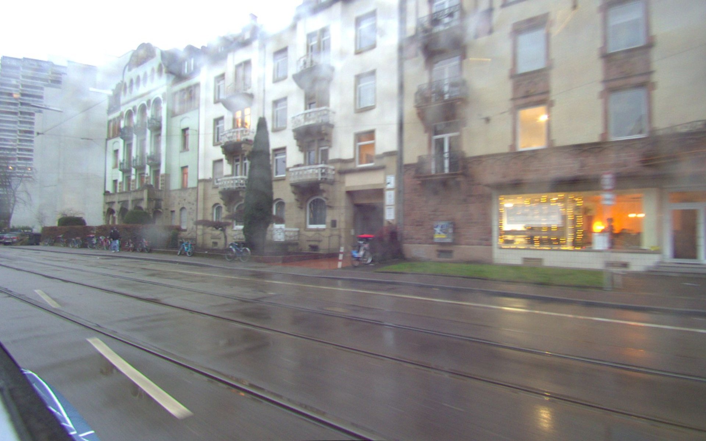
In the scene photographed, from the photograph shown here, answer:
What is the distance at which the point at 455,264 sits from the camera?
606 inches

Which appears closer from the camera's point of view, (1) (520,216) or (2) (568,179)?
(2) (568,179)

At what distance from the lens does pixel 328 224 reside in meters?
22.7

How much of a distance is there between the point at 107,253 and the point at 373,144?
2042 cm

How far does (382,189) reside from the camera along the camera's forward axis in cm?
2129

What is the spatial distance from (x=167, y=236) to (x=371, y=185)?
2318cm

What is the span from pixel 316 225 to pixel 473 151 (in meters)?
10.9

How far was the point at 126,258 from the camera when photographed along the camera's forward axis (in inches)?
846

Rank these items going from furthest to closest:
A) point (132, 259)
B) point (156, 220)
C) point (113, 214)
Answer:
point (113, 214), point (156, 220), point (132, 259)

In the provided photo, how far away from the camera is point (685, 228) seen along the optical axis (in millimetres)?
17079

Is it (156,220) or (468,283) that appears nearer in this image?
(468,283)

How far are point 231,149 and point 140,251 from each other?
965cm

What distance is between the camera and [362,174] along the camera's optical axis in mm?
21427

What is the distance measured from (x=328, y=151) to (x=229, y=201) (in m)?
8.69

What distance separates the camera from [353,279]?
1275cm

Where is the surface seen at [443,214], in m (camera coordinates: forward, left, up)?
(18.67, -4.87, 0.25)

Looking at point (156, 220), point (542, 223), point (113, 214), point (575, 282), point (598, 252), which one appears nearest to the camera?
point (575, 282)

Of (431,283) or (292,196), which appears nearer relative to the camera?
(431,283)

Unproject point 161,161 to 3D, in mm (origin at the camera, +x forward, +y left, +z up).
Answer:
(35059, 17717, 5348)

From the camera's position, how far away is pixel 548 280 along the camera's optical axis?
432 inches

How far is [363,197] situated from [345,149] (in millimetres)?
3095

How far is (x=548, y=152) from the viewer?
52.2 ft

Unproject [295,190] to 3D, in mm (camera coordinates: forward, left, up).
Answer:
(23565, 3335, 1823)
